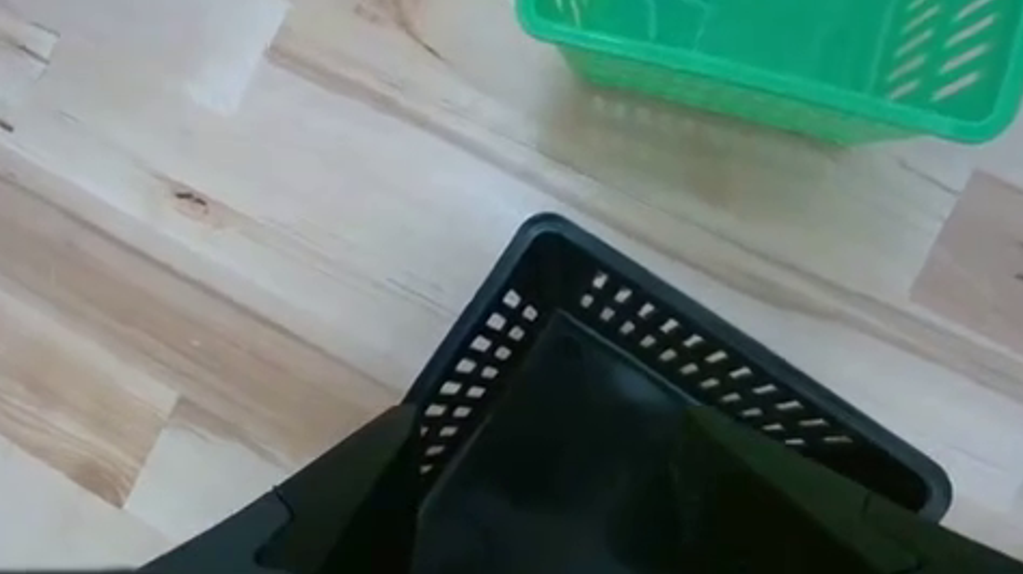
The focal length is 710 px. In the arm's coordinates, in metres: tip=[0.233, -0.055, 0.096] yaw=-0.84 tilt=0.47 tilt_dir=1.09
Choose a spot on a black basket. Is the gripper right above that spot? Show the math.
Black basket: pixel (573, 363)
Where the gripper would land: (578, 405)
Gap right in the image ≈ -0.002 m
Gap up in the image ≈ 0.013 m
Image right, in the arm's axes = (cos(yaw), sin(yaw)) = (cos(-0.84), sin(-0.84)) = (0.667, -0.745)
Image up, in the arm's axes = (-sin(yaw), cos(yaw)) = (0.745, 0.667)
Move = gap right * image right + gap up * image up = -0.002 * (0.667, -0.745) + 0.013 * (0.745, 0.667) = (0.008, 0.010) m
Target = tip + move = (0.233, -0.055) + (0.008, 0.010) = (0.241, -0.045) m
Distance to move = sqrt(0.008^2 + 0.010^2) = 0.013 m
Lined up (within 0.02 m)? 0.013 < 0.02, so yes
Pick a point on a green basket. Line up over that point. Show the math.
Green basket: pixel (847, 31)
Where the gripper would land: (578, 405)
Gap right in the image ≈ 0.082 m
Gap up in the image ≈ 0.114 m
Image right, in the arm's axes = (cos(yaw), sin(yaw)) = (cos(-0.84), sin(-0.84)) = (0.667, -0.745)
Image up, in the arm's axes = (-sin(yaw), cos(yaw)) = (0.745, 0.667)
Move = gap right * image right + gap up * image up = 0.082 * (0.667, -0.745) + 0.114 * (0.745, 0.667) = (0.140, 0.015) m
Target = tip + move = (0.233, -0.055) + (0.140, 0.015) = (0.373, -0.040) m
Distance to move = sqrt(0.140^2 + 0.015^2) = 0.141 m
Lined up before moving (within 0.02 m)? 0.141 >= 0.02, so no
